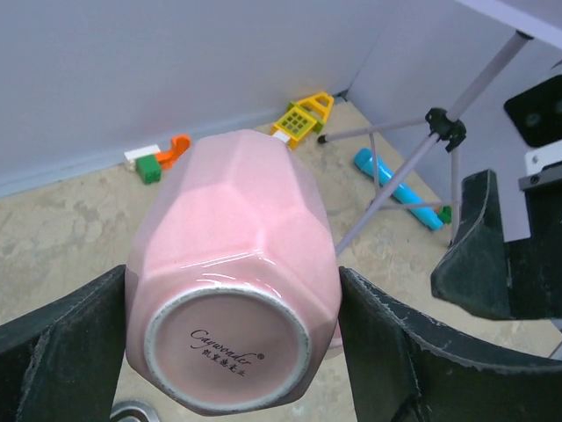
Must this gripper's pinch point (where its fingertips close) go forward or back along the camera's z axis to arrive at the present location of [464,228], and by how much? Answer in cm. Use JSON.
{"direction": "forward", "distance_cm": 9.1}

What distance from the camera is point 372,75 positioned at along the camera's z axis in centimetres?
95.9

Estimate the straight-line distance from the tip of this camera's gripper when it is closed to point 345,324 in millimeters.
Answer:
45

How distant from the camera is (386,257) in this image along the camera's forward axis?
751 millimetres

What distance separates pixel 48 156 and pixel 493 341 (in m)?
0.856

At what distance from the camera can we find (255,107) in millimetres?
833

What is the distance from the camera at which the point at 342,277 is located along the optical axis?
5.44 inches

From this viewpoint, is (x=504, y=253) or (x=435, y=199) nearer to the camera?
(x=504, y=253)

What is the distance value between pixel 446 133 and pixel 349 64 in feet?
1.404

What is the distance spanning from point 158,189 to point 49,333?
62.0 cm

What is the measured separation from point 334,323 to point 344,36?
0.833 m

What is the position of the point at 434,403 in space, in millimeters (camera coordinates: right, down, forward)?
(28, 36, 71)

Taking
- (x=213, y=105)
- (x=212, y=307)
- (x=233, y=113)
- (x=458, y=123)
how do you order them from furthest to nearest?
(x=233, y=113)
(x=213, y=105)
(x=458, y=123)
(x=212, y=307)

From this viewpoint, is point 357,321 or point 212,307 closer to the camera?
point 212,307

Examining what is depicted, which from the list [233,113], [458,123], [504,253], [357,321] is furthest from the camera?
[233,113]

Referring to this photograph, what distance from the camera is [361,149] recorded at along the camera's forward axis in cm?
85.8

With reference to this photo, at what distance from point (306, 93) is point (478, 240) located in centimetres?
74.9

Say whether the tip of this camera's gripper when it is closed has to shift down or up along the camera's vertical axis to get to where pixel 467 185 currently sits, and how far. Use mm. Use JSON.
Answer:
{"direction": "up", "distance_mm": 44}

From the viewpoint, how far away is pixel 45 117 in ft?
1.776

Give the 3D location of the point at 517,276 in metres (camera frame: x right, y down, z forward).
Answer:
(0.147, 0.041, 0.242)

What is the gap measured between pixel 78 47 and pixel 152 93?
0.150m

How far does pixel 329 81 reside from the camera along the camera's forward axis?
3.069 ft

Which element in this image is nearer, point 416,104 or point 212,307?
point 212,307

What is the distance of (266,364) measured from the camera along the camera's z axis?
0.351ft

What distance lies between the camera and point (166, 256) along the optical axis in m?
0.102

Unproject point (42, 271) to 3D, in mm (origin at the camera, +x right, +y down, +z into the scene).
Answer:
(-353, 89, 530)

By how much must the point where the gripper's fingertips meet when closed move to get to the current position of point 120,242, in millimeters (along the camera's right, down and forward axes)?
(-242, 25, 446)
